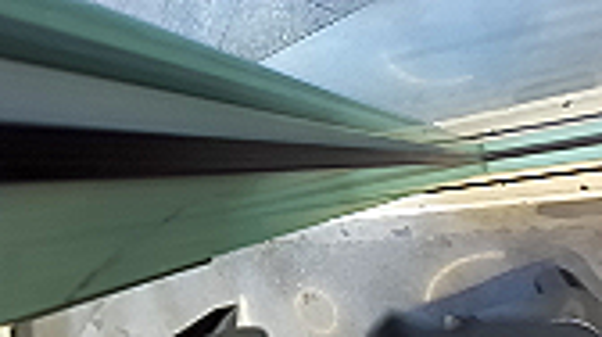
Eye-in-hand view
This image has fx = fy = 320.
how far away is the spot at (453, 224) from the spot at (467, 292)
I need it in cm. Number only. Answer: 18.3
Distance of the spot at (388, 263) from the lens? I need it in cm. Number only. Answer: 99.6
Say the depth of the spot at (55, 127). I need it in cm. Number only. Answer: 10.3
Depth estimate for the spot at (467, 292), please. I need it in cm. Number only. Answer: 86.5
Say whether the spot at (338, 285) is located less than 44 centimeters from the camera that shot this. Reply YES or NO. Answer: NO
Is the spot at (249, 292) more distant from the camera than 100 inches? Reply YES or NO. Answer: NO
